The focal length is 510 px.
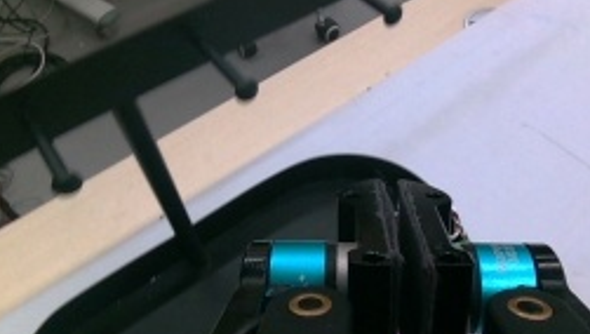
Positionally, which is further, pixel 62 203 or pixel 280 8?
pixel 62 203

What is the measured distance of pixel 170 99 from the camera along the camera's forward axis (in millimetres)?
1415

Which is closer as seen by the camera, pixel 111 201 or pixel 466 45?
pixel 111 201

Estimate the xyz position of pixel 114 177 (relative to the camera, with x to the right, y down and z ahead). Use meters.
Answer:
(-0.145, 0.009, 0.426)

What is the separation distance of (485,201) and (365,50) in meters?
0.200

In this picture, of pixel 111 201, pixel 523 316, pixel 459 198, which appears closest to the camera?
pixel 523 316

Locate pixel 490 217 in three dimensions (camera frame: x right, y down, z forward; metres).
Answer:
(0.141, 0.036, 0.355)

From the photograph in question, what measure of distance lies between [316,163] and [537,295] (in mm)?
292

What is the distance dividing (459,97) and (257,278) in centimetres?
37.7

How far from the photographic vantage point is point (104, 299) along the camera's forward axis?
325 millimetres

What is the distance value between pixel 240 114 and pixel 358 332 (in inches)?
15.20

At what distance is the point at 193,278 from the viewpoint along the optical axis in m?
0.342

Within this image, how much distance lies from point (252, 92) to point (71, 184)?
0.064 metres

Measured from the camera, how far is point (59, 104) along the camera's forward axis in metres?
0.189

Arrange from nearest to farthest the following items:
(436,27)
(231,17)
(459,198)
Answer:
(231,17) < (459,198) < (436,27)

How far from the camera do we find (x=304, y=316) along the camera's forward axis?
0.227 ft

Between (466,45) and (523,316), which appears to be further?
(466,45)

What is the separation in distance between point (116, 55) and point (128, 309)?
0.646 feet

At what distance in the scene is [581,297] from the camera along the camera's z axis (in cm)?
31.4

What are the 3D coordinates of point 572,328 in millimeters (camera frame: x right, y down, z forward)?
(37, 21, 63)

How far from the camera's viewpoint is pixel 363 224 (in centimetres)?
9.4

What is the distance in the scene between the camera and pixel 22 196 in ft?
4.238

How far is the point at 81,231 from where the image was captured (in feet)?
1.305
